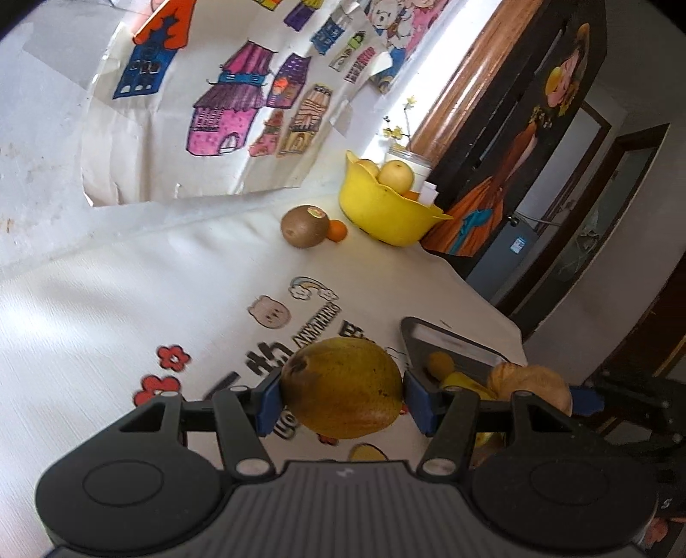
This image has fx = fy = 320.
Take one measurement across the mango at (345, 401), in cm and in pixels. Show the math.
Actual size ≈ 4.7 cm
Edge pixels: (328, 338), (356, 438)
Apparent size = √((356 − 328)² + (438 − 338)²) = 104 px
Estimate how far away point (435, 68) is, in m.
0.51
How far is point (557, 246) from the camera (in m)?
2.05
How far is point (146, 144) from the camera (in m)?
0.18
